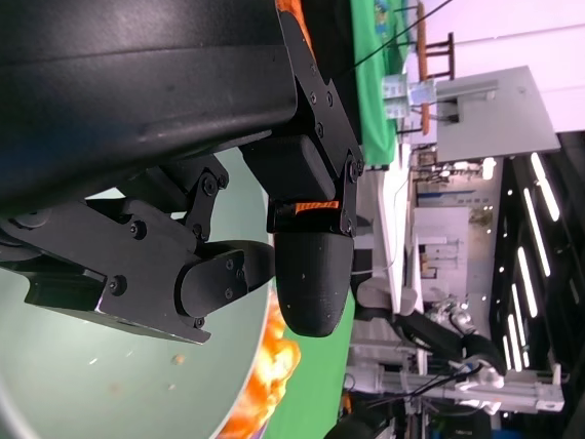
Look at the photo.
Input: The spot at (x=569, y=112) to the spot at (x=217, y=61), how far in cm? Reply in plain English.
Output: The real-world distance between the spot at (x=569, y=112) and the spot at (x=217, y=61) is approximately 249.5cm.
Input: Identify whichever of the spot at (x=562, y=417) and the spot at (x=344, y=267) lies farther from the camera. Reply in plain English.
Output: Of the spot at (x=562, y=417) and the spot at (x=344, y=267), the camera is farther from the spot at (x=562, y=417).
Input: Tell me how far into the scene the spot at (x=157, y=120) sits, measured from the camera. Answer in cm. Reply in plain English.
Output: The range from the camera to the spot at (x=157, y=120) is 6.5cm.
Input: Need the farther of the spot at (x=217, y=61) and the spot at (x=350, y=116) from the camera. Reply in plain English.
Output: In terms of distance to the camera, between the spot at (x=217, y=61) and the spot at (x=350, y=116) the larger belongs to the spot at (x=350, y=116).
